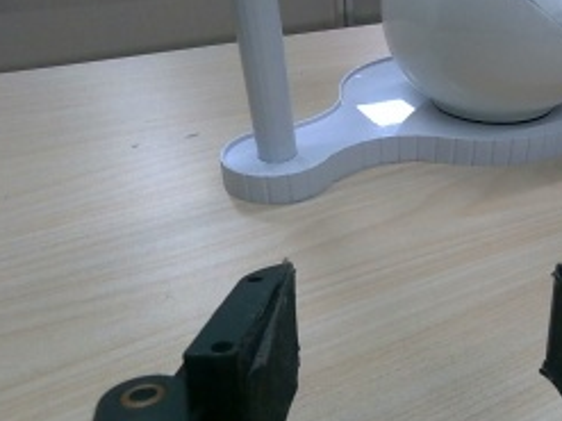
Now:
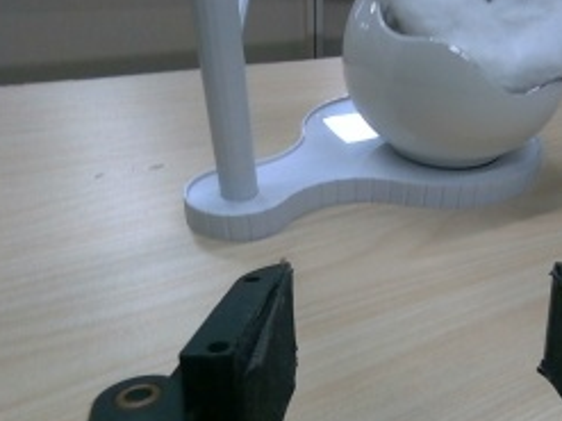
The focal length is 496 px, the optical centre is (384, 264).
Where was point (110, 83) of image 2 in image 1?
[145, 58]
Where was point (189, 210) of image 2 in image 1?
[227, 174]
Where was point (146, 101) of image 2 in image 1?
[181, 73]
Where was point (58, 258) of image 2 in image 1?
[96, 225]
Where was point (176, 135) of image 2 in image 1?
[211, 104]
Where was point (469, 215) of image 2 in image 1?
[522, 171]
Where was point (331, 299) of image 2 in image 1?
[378, 259]
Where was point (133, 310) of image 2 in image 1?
[172, 275]
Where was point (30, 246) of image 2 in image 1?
[70, 215]
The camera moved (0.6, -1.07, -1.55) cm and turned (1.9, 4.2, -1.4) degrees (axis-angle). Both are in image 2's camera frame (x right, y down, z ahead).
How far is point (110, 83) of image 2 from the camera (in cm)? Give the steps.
Match in image 1: (145, 58)
Lens distortion: small
Corrected for the turn = (145, 58) rotated by (-1.9, -4.2, 1.4) degrees = (107, 63)
Disparity in y = 63 - 83 = -20 px
Pixels from centre = 63 - 264 = -201 px
Depth = (focal length * move down - pixels from centre * move ahead) / disparity = (496 * (-1.07) - (-201) * (-1.55)) / (-20) = (-530.72 - 311.55) / (-20) = -842.27 / (-20) = 42.1 cm
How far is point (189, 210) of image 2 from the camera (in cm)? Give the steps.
Match in image 1: (227, 174)
Lens distortion: small
Corrected for the turn = (227, 174) rotated by (-1.9, -4.2, 1.4) degrees = (189, 184)
Disparity in y = 184 - 210 = -26 px
Pixels from centre = 184 - 264 = -80 px
Depth = (focal length * move down - pixels from centre * move ahead) / disparity = (496 * (-1.07) - (-80) * (-1.55)) / (-26) = (-530.72 - 124) / (-26) = -654.72 / (-26) = 25.2 cm
